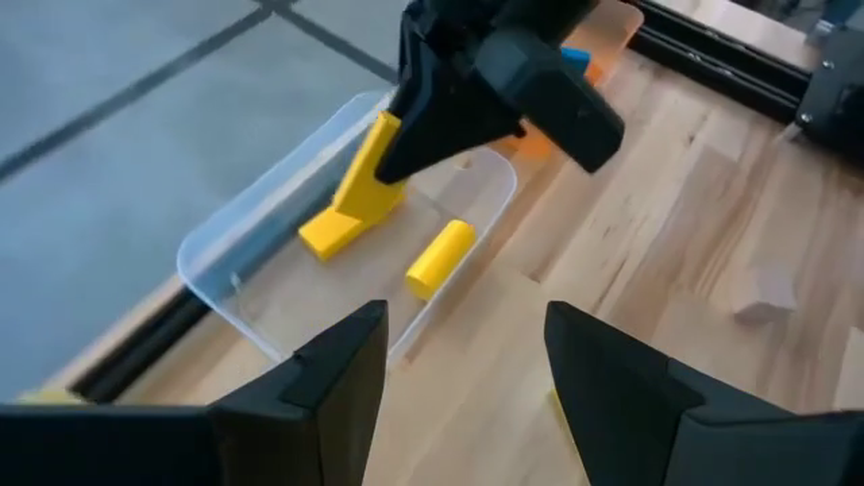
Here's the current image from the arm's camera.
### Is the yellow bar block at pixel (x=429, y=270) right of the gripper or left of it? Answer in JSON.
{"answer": "left"}

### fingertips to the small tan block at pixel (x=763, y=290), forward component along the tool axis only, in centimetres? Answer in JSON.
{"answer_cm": 20.4}

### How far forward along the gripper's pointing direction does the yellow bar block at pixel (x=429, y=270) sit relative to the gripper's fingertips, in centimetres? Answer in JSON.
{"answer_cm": 19.7}

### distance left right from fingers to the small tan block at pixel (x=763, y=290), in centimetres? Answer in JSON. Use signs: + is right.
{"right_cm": 24.1}

